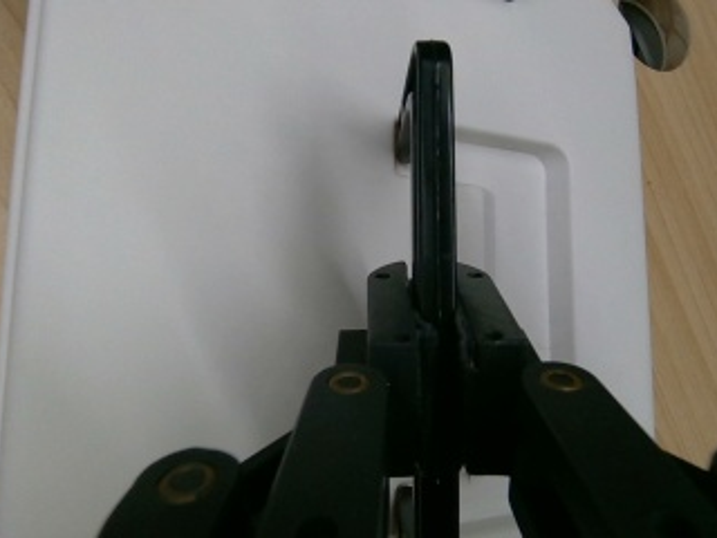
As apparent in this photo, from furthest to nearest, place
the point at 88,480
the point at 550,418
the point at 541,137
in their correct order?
the point at 541,137 → the point at 88,480 → the point at 550,418

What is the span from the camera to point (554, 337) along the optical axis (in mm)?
215

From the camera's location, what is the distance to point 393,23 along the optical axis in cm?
19.8

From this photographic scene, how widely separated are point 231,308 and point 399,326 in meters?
0.101

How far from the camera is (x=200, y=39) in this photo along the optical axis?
0.568 feet

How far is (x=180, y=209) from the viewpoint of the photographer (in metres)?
0.167

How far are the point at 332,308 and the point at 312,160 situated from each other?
5.6 centimetres

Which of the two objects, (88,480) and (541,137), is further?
(541,137)

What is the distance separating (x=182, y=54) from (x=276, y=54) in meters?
0.033

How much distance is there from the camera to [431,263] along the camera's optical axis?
0.285 ft

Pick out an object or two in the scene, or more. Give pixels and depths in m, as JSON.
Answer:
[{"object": "black handle", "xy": [435, 169], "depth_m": 0.087}]

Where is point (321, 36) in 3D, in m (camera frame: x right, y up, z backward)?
(-0.014, 0.089, -0.187)

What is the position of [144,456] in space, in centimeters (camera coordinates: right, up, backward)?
(-6.5, -5.7, -15.1)

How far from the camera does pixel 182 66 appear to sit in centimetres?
17.1

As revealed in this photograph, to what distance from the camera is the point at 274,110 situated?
180 millimetres

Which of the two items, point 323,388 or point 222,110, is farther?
point 222,110

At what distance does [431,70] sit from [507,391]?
5.7 cm

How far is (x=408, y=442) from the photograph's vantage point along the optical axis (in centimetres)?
7.6
